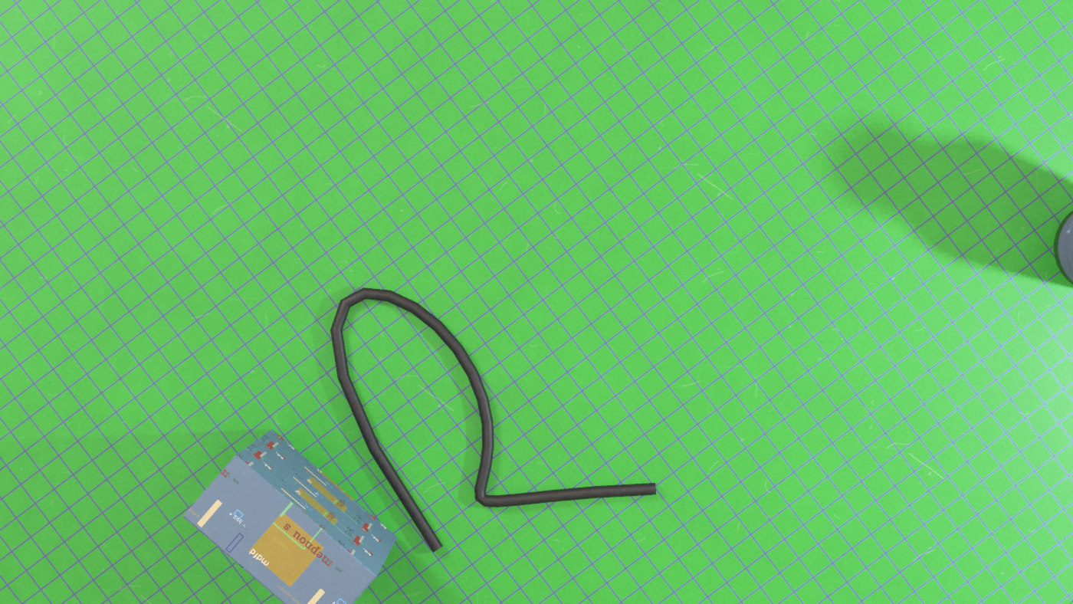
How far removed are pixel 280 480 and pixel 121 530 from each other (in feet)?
0.596

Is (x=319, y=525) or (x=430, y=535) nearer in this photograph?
(x=319, y=525)

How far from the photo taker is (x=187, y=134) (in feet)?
5.361

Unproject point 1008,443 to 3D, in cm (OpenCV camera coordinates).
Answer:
(25.2, 7.6, 163.4)

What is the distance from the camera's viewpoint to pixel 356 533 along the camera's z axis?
5.033 ft

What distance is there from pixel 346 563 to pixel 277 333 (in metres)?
0.214

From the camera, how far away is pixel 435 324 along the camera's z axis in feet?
5.345

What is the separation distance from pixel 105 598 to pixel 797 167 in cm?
43.7

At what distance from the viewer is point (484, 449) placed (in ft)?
5.352

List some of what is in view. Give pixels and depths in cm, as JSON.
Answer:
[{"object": "box", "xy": [291, 526], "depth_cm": 145.8}]

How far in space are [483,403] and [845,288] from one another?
8.00 inches

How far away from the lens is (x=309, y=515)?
1465 mm

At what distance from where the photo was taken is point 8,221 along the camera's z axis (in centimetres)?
163.6

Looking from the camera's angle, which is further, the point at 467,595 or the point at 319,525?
the point at 467,595

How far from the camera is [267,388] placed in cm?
163.7

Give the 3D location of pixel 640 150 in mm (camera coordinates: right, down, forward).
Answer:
(55, -81, 1632)

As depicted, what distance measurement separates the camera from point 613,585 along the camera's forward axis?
1638 mm
